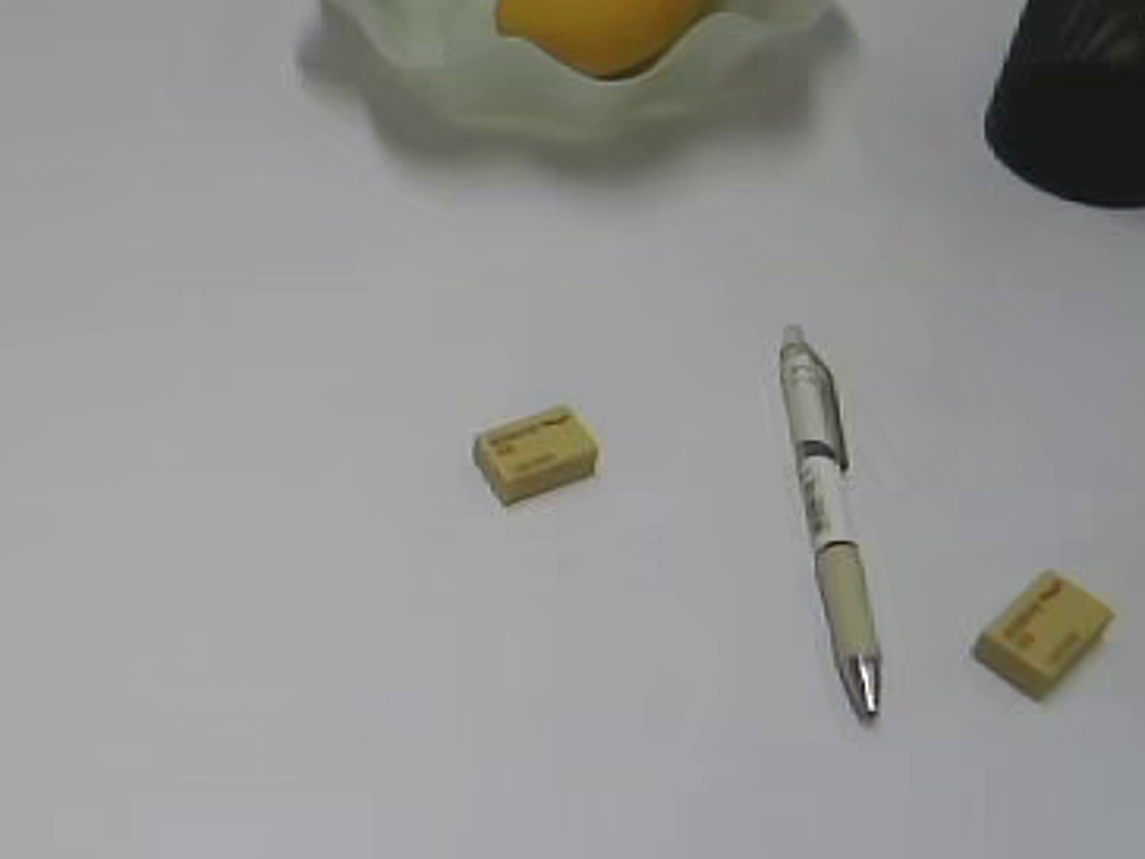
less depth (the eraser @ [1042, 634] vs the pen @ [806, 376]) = the eraser
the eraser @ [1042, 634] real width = 2.2 cm
